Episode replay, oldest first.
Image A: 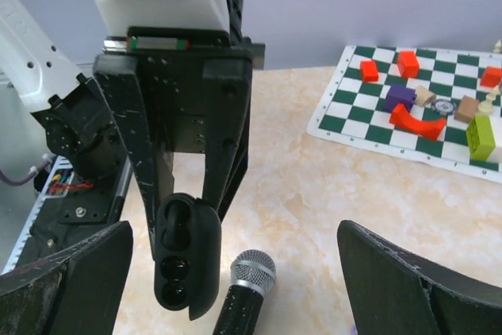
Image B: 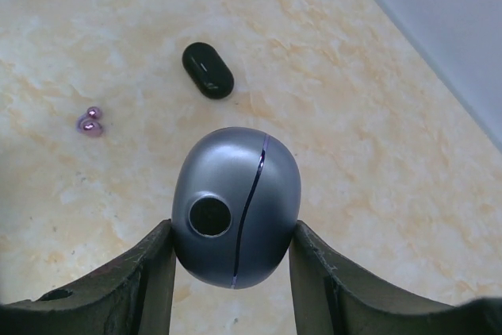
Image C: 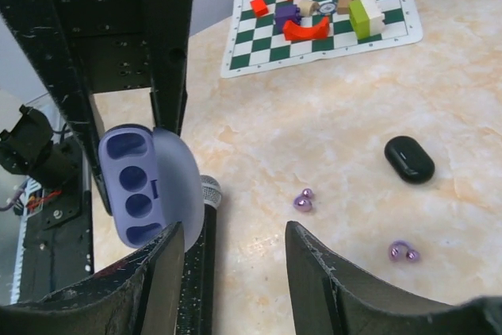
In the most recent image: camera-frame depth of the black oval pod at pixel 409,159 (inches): 15
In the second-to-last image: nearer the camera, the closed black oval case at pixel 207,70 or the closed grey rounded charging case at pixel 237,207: closed grey rounded charging case
